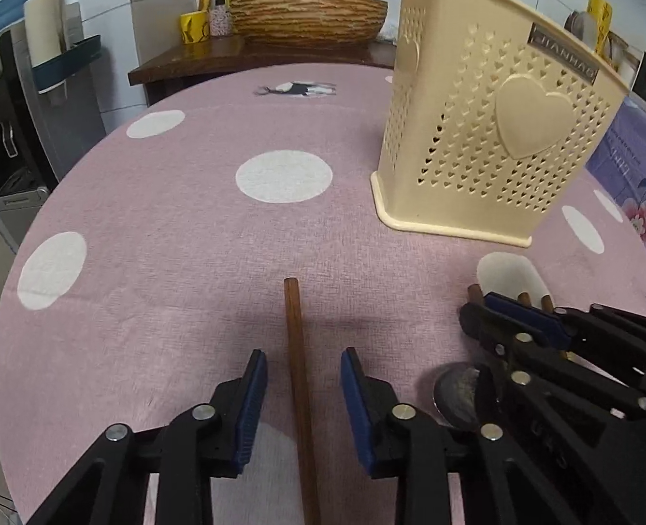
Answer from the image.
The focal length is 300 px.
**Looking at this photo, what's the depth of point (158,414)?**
10.3 cm

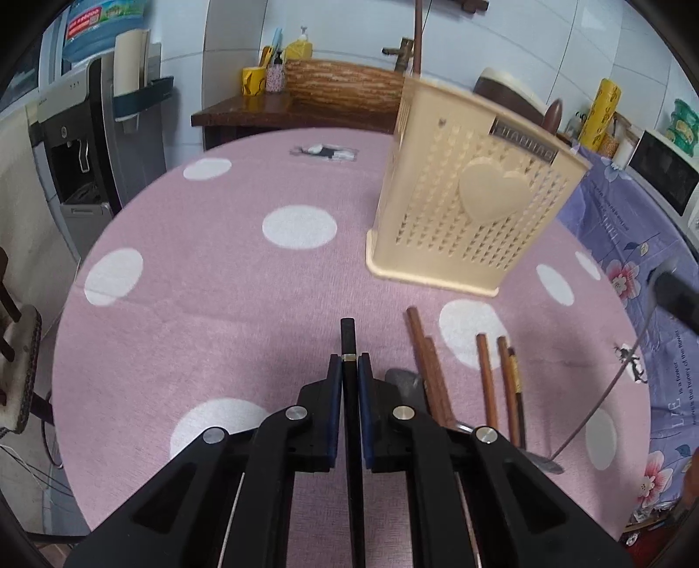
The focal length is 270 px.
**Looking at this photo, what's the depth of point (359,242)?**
24.3 cm

